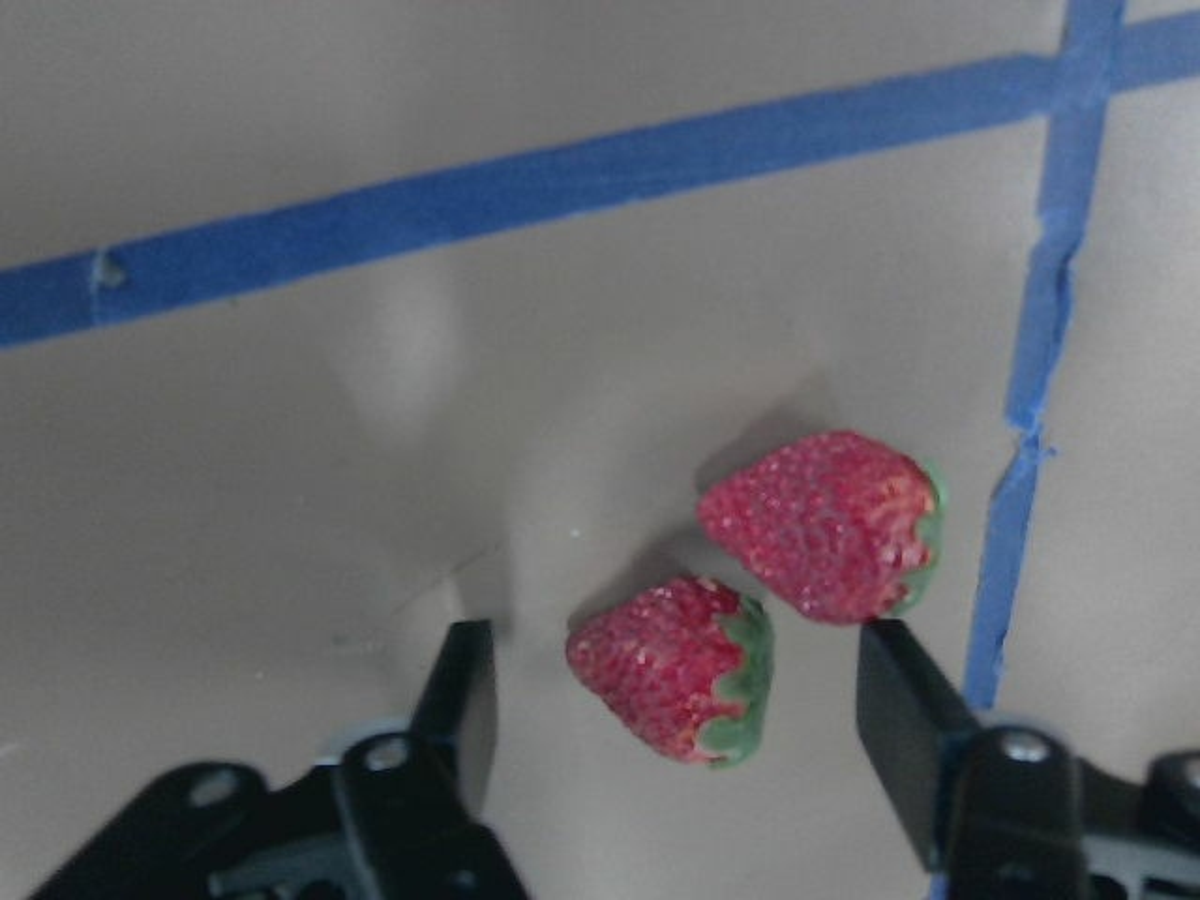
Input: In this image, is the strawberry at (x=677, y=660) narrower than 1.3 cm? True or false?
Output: false
